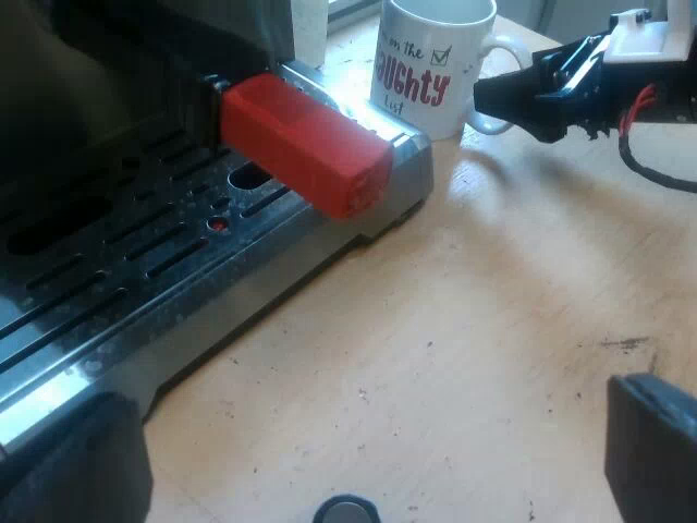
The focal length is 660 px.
Which has the lower depth value, the point at [127, 169] or the point at [327, 36]?
Answer:
The point at [127, 169]
I'd like the distance from the camera to the bench at [490, 327]. In inches, please.
Answer:
Approximately 15.1 in
Can you tell how far the point at [515, 486] is from the camera, in inches?
Answer:
Approximately 12.5 in
